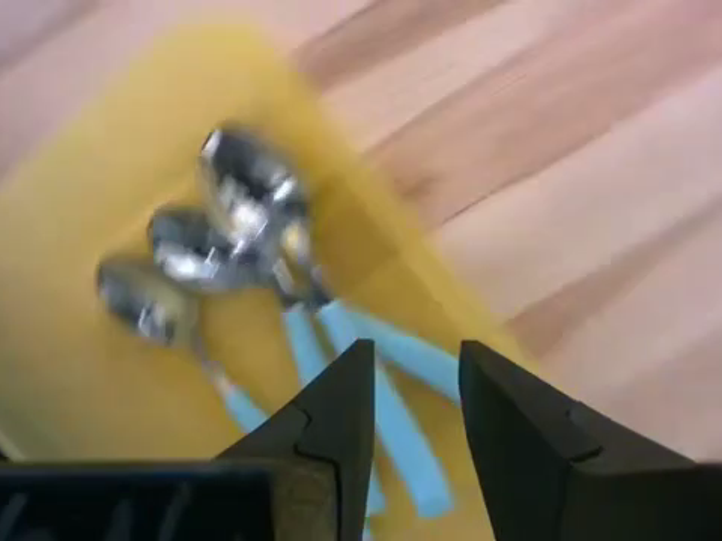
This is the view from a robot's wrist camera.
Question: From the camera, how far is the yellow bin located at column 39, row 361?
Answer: 199 millimetres

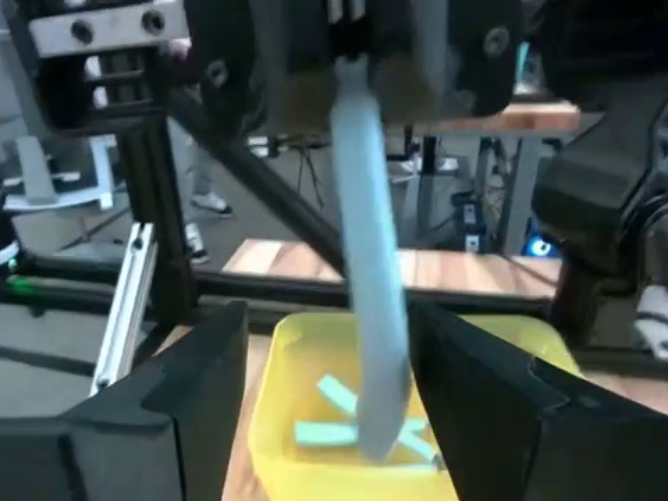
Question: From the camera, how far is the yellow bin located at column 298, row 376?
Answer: 328 millimetres

